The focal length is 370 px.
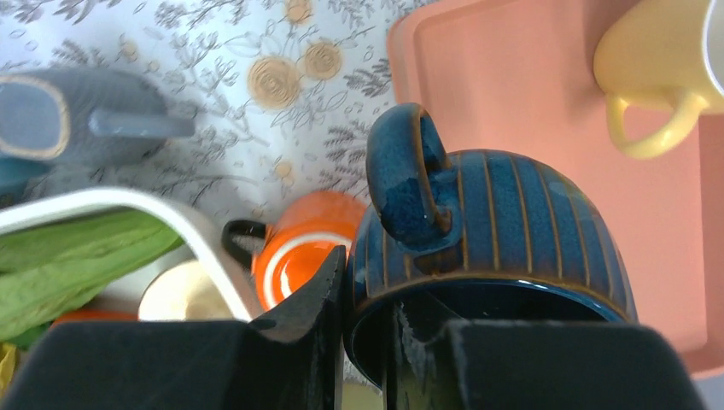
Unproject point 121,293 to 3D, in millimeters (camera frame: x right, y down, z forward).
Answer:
(-206, 71, 310)

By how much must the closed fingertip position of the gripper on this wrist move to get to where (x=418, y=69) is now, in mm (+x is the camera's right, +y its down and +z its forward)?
(38, -117, 111)

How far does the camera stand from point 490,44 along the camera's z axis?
26.2 cm

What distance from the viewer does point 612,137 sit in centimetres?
22.5

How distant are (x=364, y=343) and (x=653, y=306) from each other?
1.076 ft

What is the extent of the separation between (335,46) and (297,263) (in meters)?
0.163

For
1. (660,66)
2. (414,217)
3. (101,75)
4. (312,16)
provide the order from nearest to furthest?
(414,217) → (660,66) → (101,75) → (312,16)

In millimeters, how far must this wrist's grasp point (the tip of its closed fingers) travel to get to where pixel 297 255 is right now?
85

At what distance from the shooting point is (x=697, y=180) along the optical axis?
11.50 inches

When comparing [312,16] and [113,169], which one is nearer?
[312,16]

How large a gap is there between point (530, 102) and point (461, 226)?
0.751 ft

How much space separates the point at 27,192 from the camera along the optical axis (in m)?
0.283

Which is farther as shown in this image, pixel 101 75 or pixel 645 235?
pixel 645 235

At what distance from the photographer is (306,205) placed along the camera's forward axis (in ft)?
0.844

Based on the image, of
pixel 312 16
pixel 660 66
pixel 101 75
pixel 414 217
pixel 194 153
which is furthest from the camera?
pixel 194 153

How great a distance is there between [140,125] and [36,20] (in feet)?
0.441

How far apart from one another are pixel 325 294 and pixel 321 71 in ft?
0.735

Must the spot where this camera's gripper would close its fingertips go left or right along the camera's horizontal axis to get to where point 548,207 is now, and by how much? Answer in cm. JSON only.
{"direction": "right", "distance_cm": 4.6}

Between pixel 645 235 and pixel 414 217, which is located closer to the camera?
pixel 414 217

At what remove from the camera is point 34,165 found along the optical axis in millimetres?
246

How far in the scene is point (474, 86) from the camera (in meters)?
0.269

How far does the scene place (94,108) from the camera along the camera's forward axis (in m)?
0.210

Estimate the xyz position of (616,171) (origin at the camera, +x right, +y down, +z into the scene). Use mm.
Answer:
(199, -30, 290)

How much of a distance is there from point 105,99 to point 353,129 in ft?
0.534

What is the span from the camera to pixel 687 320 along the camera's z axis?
32.1 cm

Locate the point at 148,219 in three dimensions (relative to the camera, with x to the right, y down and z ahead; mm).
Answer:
(-158, 7, 267)

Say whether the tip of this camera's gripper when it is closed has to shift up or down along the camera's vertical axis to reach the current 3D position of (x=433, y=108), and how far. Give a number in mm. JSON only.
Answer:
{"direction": "up", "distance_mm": 92}
